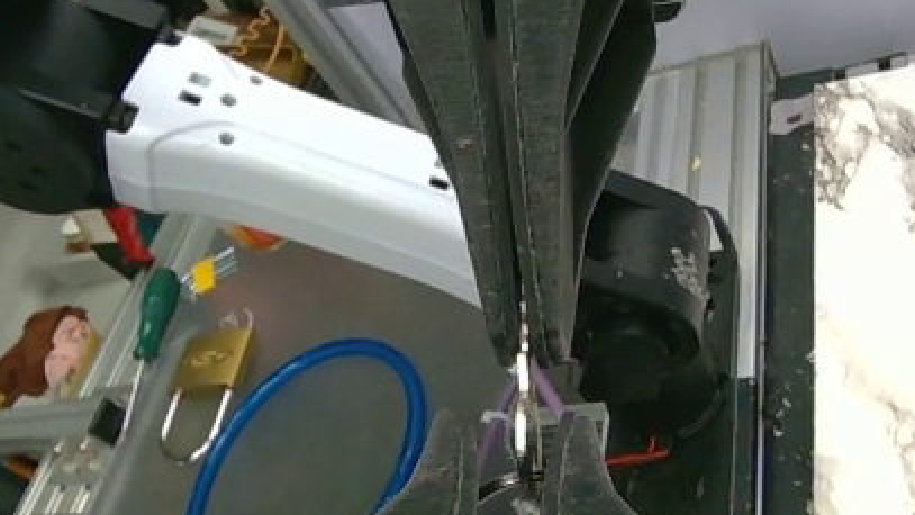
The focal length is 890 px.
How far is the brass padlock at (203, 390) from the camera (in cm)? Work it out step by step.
Actual size: about 10.9 cm
Edges: (178, 463), (226, 329)
Size in the image = sqrt((226 - 178)^2 + (463 - 329)^2) = 142 px
Depth = focal length * actual size / size in the image = 890 * 10.9 / 142 = 68.3 cm
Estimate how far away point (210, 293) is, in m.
0.752
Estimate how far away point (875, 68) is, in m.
0.605
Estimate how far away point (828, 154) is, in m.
0.559
